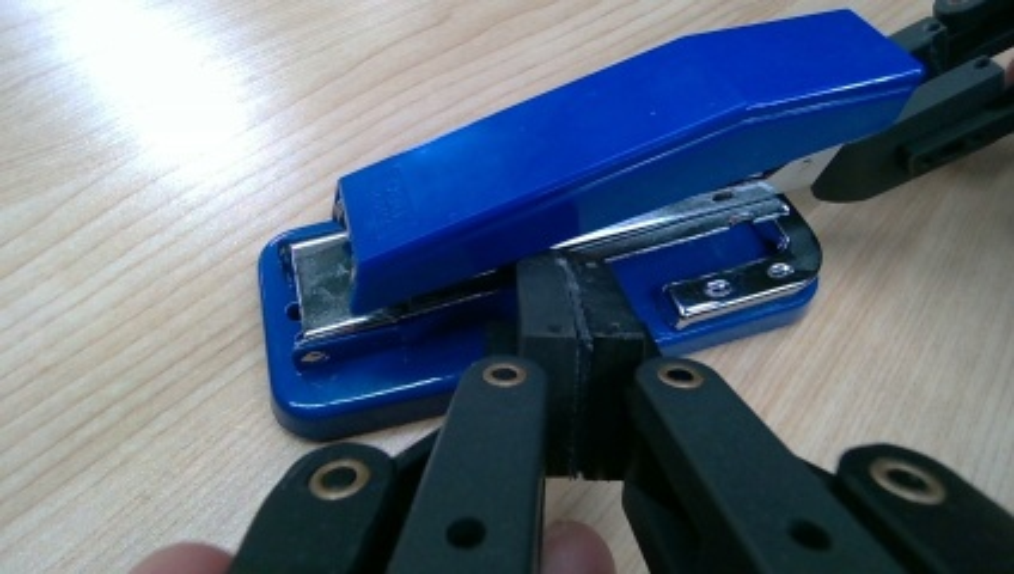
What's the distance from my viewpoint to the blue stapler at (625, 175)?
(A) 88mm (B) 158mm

A

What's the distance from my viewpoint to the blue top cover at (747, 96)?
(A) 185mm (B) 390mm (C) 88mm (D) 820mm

C

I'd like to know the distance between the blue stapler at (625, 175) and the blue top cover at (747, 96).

25mm

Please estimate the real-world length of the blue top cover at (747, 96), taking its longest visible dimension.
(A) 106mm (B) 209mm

A

